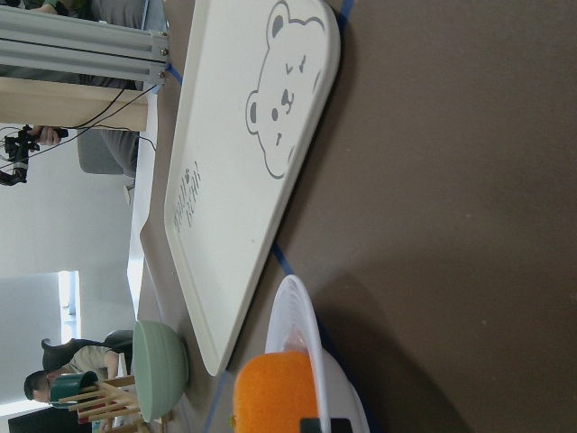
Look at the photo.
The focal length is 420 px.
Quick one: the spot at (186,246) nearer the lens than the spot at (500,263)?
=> no
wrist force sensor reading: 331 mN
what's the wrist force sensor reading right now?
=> The wrist force sensor reads 331 mN.
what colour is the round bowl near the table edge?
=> The bowl is pale green.
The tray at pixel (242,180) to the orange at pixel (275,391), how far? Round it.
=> about 22 centimeters
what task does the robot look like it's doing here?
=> It seems to be handling a white dish with an orange item in it, next to a tray on the table.
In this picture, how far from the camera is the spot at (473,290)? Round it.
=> about 17 centimeters
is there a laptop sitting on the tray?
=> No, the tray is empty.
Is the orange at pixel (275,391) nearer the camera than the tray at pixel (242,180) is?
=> yes
